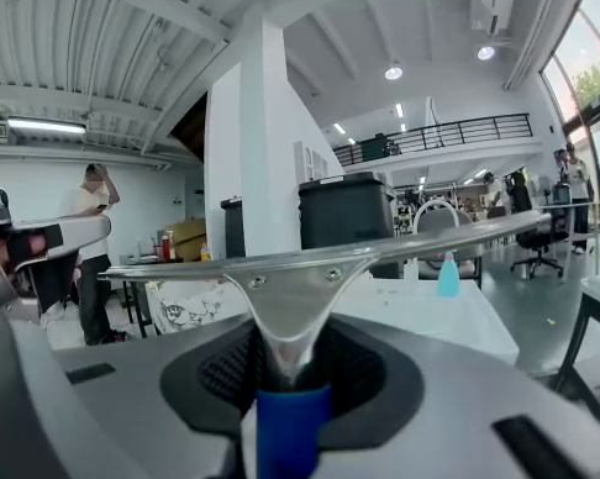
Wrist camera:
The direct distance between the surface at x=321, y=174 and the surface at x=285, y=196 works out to one hundred ninety-four centimetres.
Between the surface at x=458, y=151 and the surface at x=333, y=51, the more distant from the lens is the surface at x=458, y=151.
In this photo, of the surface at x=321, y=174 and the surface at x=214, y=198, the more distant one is the surface at x=321, y=174.
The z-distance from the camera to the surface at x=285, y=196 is ninety-five centimetres.
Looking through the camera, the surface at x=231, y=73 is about one hundred thirty-nine centimetres away.
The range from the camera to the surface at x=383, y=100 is four hundred forty-four centimetres.
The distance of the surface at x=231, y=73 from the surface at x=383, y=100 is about five hundred seven centimetres.
